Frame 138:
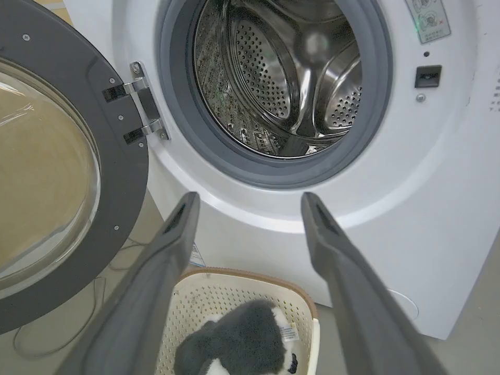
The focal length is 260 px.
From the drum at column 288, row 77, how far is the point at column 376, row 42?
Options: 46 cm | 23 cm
46 cm
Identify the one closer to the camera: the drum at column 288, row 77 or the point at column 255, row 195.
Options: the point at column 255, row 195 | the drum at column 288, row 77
the point at column 255, row 195
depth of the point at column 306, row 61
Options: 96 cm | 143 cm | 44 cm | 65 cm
65 cm
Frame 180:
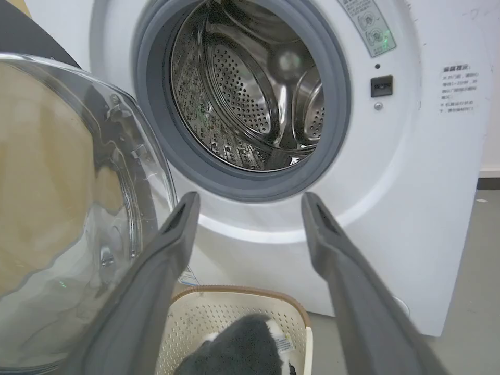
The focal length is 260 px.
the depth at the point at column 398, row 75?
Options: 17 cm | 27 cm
27 cm
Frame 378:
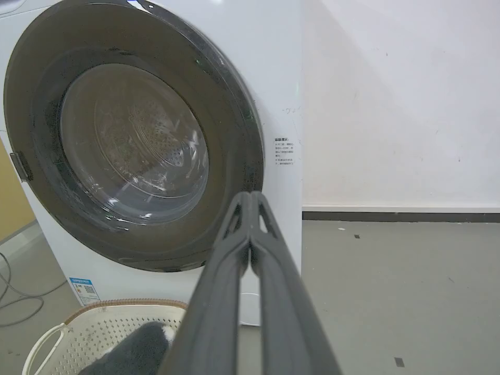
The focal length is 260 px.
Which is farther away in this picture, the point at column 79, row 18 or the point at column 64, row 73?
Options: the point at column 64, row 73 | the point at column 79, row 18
the point at column 64, row 73
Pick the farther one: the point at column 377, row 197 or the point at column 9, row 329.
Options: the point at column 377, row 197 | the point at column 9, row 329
the point at column 377, row 197
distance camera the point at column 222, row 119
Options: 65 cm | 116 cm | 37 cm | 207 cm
37 cm
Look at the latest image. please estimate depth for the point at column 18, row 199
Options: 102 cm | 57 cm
102 cm
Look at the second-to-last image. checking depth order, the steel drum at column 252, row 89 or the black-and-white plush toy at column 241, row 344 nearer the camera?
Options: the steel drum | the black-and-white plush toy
the black-and-white plush toy
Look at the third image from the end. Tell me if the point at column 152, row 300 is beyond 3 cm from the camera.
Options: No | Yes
Yes
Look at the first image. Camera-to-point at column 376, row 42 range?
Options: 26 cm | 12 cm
26 cm
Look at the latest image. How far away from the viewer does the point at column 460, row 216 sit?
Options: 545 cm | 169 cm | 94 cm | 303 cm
94 cm
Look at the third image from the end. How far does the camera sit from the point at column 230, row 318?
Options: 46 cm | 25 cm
46 cm
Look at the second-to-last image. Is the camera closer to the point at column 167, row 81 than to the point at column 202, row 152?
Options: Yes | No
Yes
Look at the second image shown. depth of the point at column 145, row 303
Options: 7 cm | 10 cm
7 cm
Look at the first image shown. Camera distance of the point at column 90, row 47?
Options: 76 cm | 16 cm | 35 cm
35 cm
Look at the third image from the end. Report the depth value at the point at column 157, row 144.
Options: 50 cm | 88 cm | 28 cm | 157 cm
50 cm
